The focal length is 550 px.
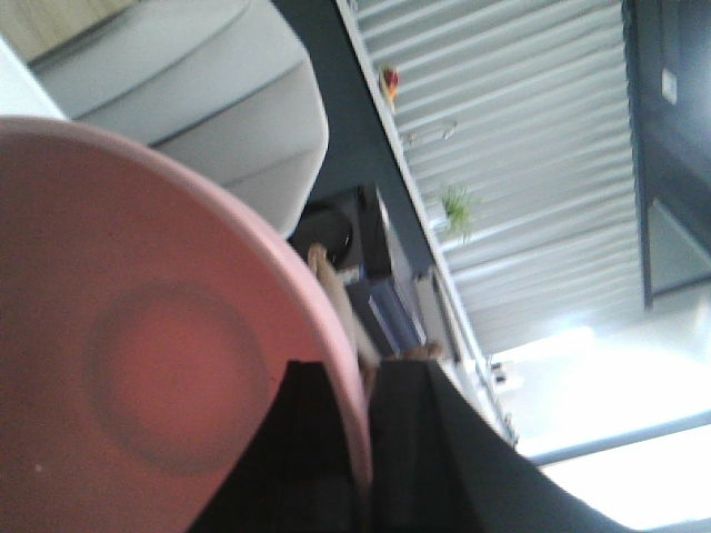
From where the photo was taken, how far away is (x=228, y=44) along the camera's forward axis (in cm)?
94.6

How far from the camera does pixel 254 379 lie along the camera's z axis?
168 mm

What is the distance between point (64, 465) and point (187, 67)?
0.88m

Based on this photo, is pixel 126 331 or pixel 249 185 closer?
pixel 126 331

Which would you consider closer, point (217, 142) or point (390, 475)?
point (390, 475)

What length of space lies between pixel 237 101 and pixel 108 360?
0.93m

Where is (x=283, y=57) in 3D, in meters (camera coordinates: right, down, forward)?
(-0.127, -0.366, 1.023)

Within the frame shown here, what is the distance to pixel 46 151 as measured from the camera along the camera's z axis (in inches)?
4.86

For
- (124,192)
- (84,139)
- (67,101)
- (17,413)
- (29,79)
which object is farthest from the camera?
(67,101)

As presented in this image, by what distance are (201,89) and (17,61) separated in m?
0.52

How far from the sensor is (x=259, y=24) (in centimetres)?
95.3

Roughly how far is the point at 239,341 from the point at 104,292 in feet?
0.14

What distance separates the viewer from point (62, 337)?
0.17 metres

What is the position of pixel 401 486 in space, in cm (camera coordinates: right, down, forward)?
(0.7, 3.5, 8.2)

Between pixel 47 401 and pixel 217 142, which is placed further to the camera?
pixel 217 142

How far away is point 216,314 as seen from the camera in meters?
0.17

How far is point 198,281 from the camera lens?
0.16 m

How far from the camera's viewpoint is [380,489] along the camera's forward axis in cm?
8.4

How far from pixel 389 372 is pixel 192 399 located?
8.7cm

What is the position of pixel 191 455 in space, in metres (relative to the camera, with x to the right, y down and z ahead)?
(-0.051, 0.064, 0.174)

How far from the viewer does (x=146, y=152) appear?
112 millimetres

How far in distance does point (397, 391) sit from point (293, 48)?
3.382 feet

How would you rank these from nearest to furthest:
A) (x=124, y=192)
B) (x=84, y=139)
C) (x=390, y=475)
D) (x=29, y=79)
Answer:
(x=390, y=475) → (x=84, y=139) → (x=124, y=192) → (x=29, y=79)
